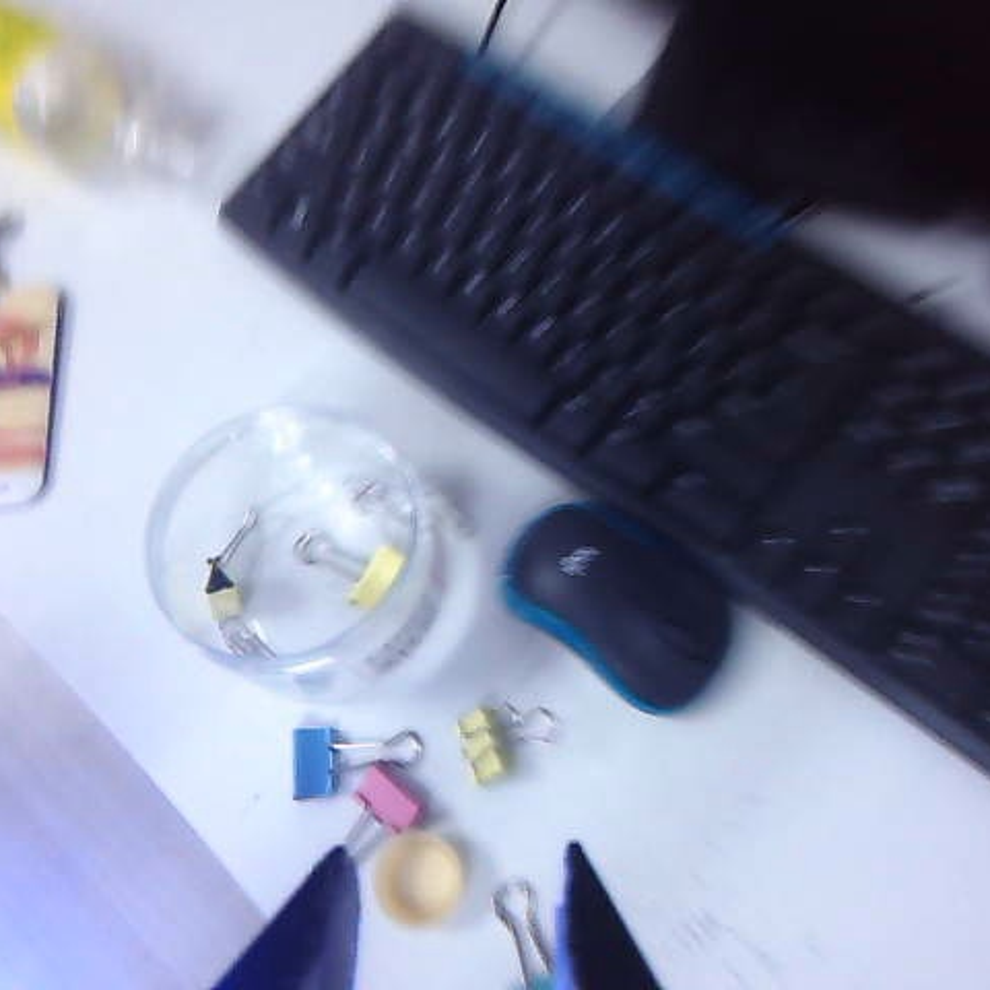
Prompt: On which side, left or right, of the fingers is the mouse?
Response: right

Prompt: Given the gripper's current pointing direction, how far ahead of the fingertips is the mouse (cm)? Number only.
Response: 21.8

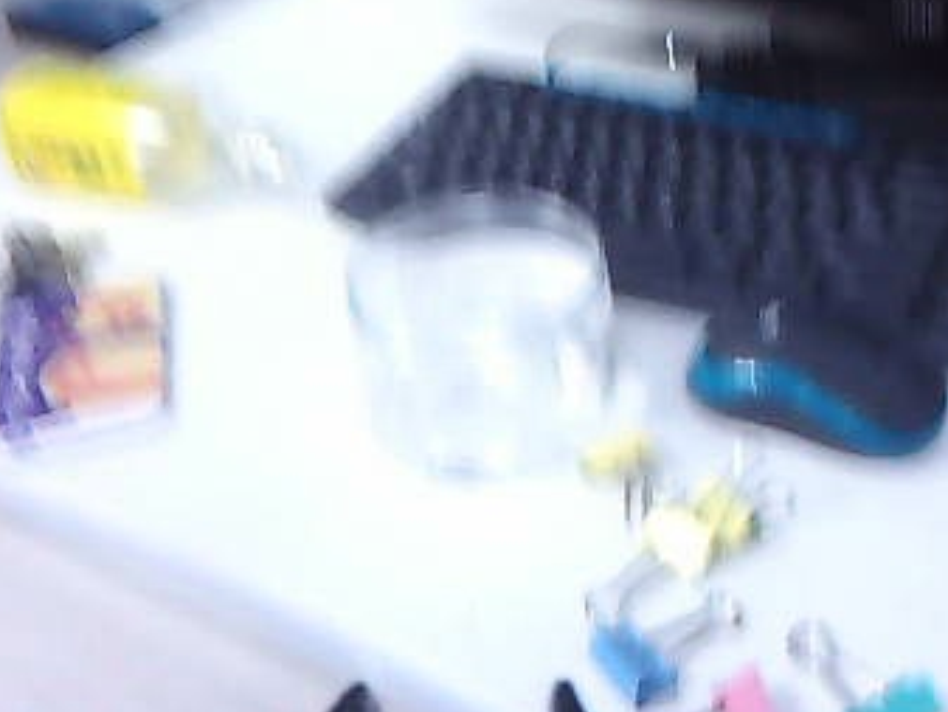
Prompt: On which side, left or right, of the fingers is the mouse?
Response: right

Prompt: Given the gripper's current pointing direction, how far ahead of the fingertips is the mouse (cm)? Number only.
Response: 30.0

